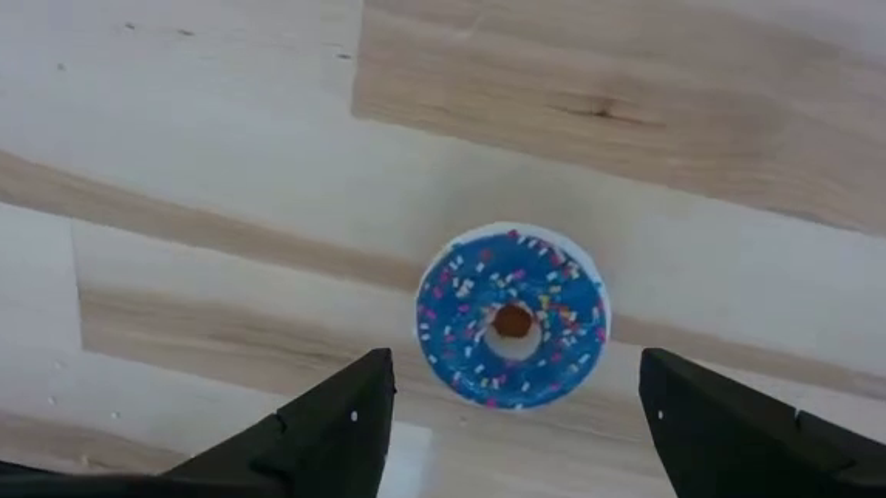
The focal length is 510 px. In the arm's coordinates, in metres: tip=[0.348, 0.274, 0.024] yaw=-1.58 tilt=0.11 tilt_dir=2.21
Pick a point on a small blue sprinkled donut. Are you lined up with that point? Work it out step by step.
Small blue sprinkled donut: at (512, 319)
Where the gripper would land: (519, 332)
Offset right in the picture ≈ -0.002 m
Offset up in the picture ≈ 0.003 m
Picture right, in the arm's axes = (cos(yaw), sin(yaw)) = (cos(-1.58), sin(-1.58)) = (-0.009, -1.000)
Picture up, in the arm's axes = (-sin(yaw), cos(yaw)) = (1.000, -0.009)
Move = offset right × picture right + offset up × picture up = -0.002 × (-0.009, -1.000) + 0.003 × (1.000, -0.009) = (0.003, 0.002) m
Target = tip + move = (0.348, 0.274) + (0.003, 0.002) = (0.351, 0.276) m
Length of the move = √(0.003² + 0.002²) = 0.004 m
Lined up (within 0.02 m)? 0.004 < 0.02, so yes
